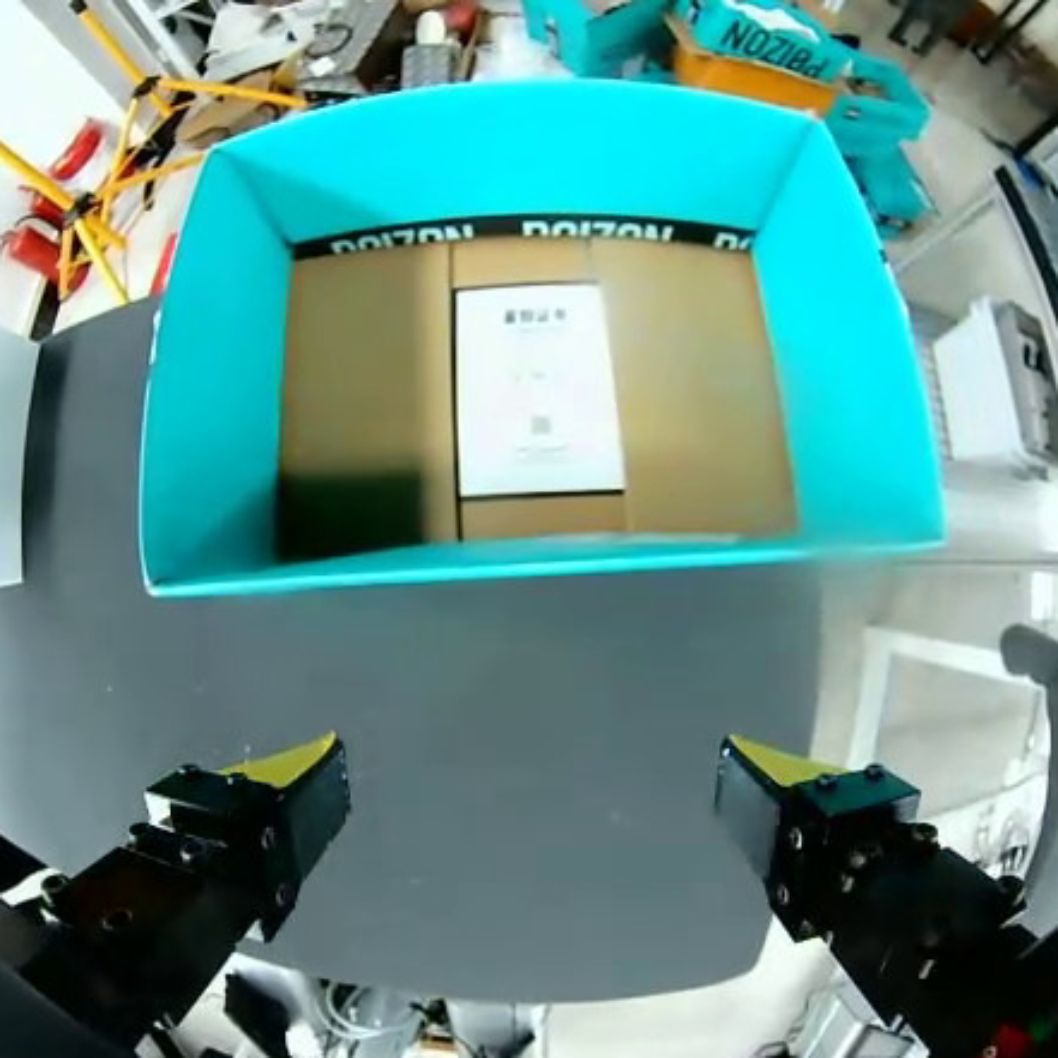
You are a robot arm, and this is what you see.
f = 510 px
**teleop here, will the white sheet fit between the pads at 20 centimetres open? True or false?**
True

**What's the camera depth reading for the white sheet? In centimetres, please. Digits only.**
34.6

